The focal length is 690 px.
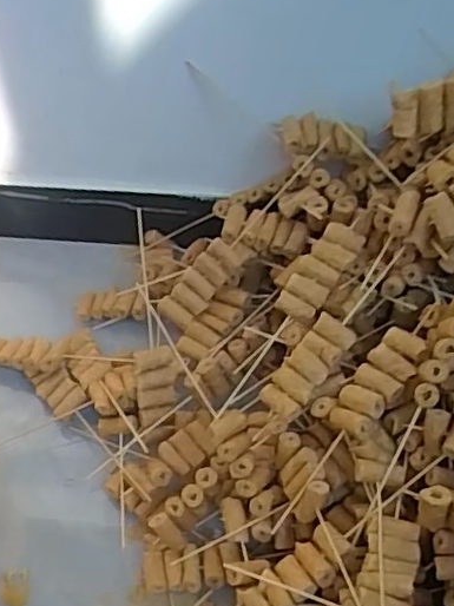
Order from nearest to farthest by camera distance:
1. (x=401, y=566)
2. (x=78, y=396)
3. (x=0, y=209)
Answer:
(x=401, y=566) < (x=78, y=396) < (x=0, y=209)

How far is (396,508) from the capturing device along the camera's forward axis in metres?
0.55

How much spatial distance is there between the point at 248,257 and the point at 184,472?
24.0cm

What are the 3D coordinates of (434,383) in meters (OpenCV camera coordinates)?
(0.159, 0.064, 0.540)

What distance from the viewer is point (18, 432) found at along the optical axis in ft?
2.25

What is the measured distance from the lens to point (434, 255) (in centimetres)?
62.7

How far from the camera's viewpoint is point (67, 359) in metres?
0.72

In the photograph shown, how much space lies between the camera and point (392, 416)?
58.6cm

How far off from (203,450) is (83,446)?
0.13m

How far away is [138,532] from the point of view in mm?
620

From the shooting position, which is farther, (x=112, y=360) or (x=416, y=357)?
(x=112, y=360)

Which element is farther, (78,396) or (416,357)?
(78,396)

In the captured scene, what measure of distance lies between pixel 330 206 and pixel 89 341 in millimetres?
285

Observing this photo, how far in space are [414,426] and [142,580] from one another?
0.28 metres

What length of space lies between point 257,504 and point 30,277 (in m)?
0.46

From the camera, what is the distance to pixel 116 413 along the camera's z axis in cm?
67.9

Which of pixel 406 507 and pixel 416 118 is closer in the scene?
pixel 406 507

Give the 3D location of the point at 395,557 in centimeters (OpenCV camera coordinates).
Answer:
(12.7, 19.0, 50.1)

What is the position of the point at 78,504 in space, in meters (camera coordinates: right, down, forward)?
(-0.145, 0.196, 0.640)

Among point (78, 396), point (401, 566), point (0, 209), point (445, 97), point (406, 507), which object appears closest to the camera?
point (401, 566)

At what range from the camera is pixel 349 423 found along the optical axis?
22.19 inches

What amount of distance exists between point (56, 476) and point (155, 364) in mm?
151

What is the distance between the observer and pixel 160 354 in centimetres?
66.7
